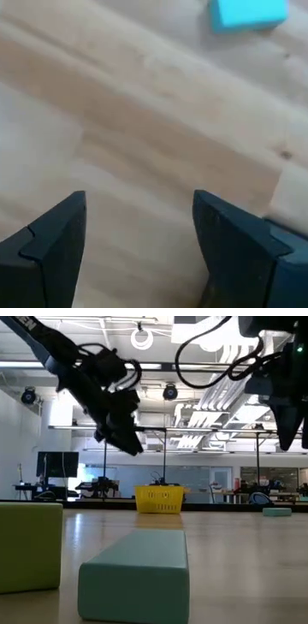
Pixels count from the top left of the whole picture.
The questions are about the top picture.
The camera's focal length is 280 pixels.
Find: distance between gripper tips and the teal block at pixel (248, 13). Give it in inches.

~8.1 in

